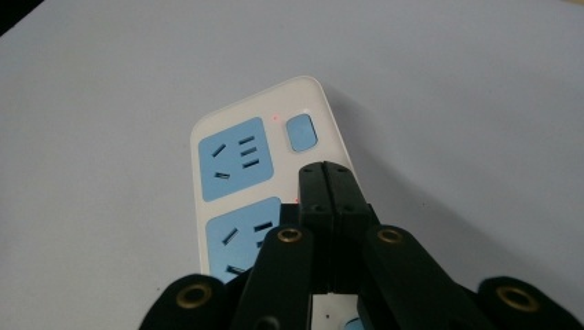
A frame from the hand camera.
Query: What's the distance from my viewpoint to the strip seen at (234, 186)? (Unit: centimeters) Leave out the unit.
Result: 12.9
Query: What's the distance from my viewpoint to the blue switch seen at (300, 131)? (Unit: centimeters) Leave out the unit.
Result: 13.0
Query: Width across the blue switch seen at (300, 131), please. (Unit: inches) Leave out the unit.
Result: 0.5
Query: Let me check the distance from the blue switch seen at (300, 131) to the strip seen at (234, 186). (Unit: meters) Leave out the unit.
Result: 0.037
